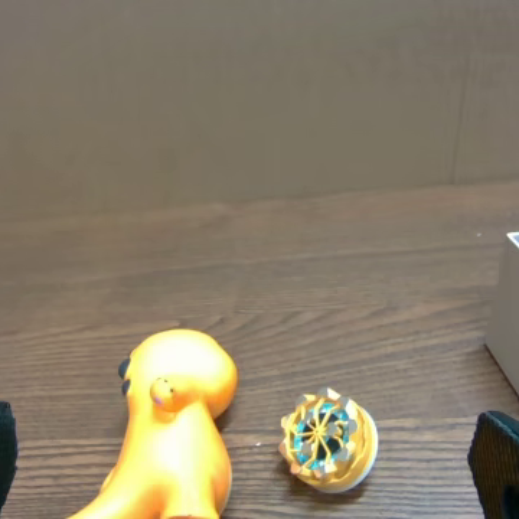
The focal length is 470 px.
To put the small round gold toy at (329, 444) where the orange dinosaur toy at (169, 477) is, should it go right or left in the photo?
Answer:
left
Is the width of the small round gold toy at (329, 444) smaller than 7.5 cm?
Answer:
yes
